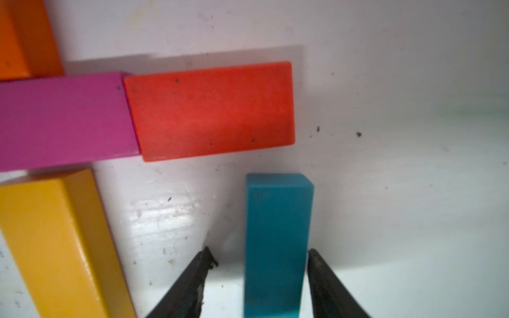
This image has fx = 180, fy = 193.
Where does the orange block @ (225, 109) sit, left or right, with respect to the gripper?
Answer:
Left
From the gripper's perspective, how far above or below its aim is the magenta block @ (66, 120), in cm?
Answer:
Up by 7 centimetres
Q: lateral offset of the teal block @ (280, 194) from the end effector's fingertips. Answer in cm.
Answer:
Right by 1 centimetre
